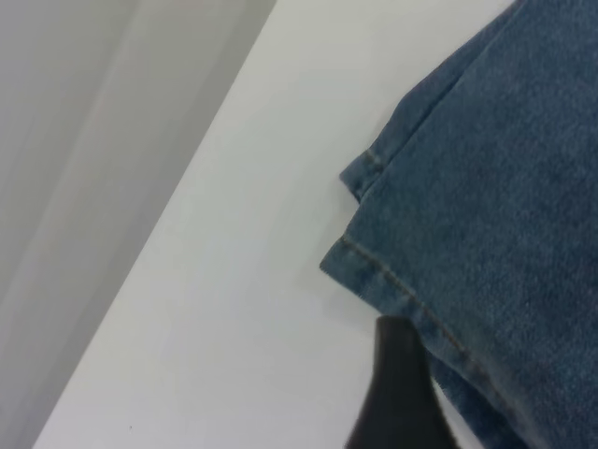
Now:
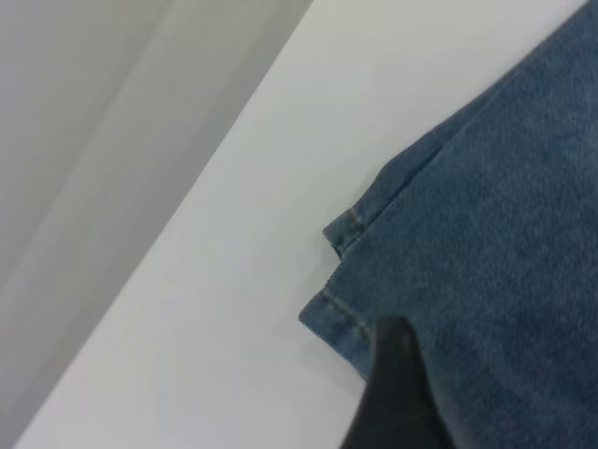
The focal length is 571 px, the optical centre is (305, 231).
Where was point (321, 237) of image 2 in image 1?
[338, 182]
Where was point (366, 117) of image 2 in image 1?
[378, 56]
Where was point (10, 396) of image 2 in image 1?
[39, 369]
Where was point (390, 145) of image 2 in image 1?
[404, 84]
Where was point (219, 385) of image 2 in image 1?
[244, 345]
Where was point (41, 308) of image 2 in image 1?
[61, 280]
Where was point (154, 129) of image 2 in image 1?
[158, 89]
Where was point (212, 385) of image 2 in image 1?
[237, 345]
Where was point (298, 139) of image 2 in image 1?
[307, 86]
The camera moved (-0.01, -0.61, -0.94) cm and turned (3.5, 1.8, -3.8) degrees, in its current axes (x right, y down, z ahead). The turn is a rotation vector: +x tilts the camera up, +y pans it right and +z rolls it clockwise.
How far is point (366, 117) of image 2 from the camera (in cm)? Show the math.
In image 1: (378, 56)
Lens distortion: small
Corrected for the turn = (378, 56) rotated by (-3.5, -1.8, 3.8) degrees = (369, 99)
Parallax in y = 99 − 117 = -18 px
Pixels from centre = 99 − 231 = -132 px
Depth = (focal length × move down − pixels from centre × move ahead) / parallax = (571 × (-0.61) − (-132) × (-0.94)) / (-18) = (-348.31 − 124.08) / (-18) = -472.39 / (-18) = 26.2 cm
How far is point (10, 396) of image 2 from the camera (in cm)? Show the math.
In image 1: (39, 369)
Lens distortion: small
Corrected for the turn = (39, 369) rotated by (-3.5, -1.8, 3.8) degrees = (2, 390)
Parallax in x = 2 − 10 = -8 px, too small to triangulate
Depth ≈ 34.3 cm
